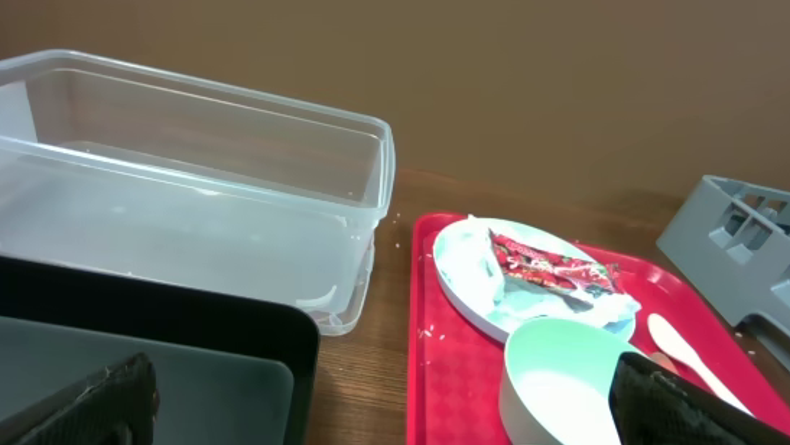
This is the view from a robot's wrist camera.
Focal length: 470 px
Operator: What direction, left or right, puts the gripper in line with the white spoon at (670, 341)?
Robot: right
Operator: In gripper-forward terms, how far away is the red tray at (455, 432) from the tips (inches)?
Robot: 5.1 in
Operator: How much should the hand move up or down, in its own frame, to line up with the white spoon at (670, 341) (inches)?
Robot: down 8.2 in
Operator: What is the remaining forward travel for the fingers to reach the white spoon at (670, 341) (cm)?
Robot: 24.4 cm
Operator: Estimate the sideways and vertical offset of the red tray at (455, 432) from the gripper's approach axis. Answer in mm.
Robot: right 43 mm, down 179 mm
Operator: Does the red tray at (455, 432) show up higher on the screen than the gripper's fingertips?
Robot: no
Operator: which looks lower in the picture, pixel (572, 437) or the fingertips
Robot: pixel (572, 437)
